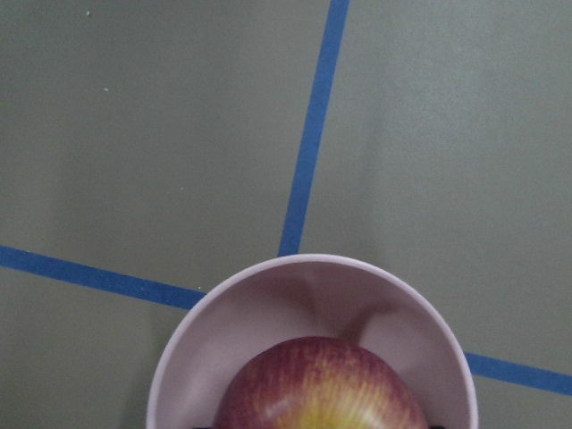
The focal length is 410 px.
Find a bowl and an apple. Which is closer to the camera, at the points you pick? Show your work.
Bowl: at (284, 298), depth ≈ 18.5 cm
Apple: at (308, 382), depth ≈ 14.0 cm
Comparison: 14.0 < 18.5
Answer: apple
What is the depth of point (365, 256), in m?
0.211
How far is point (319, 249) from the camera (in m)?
0.211
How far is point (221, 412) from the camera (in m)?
0.150
